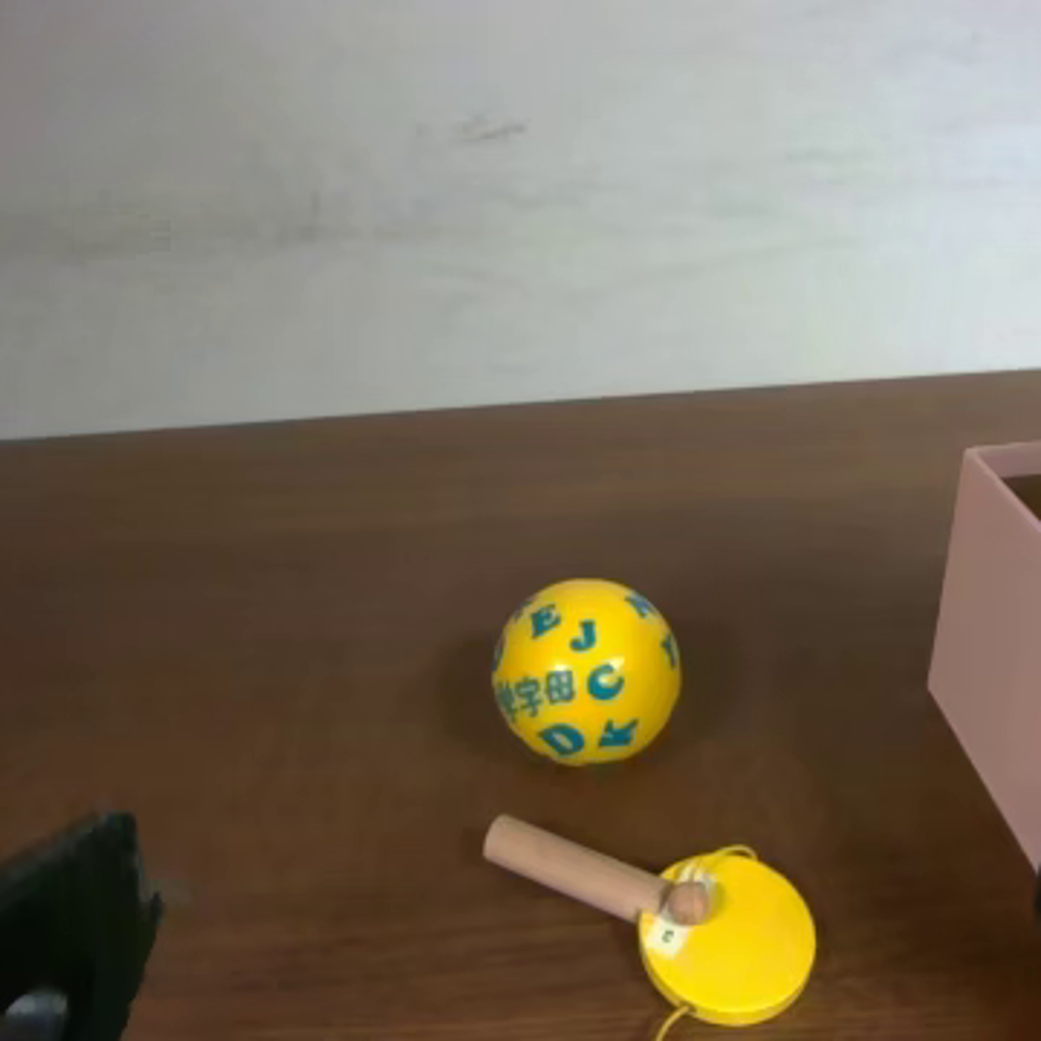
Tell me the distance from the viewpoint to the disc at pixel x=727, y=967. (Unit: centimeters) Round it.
26 centimeters.

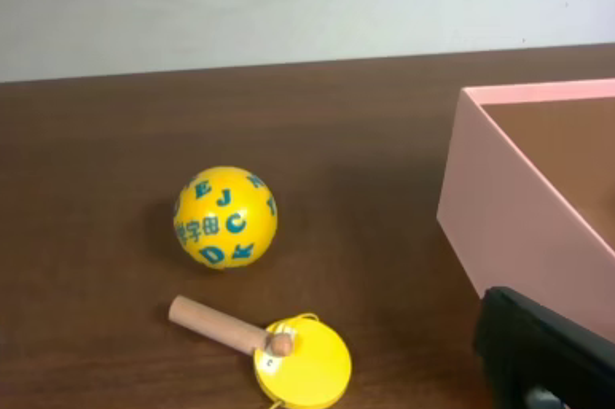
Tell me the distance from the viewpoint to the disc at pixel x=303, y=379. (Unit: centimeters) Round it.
26 centimeters.

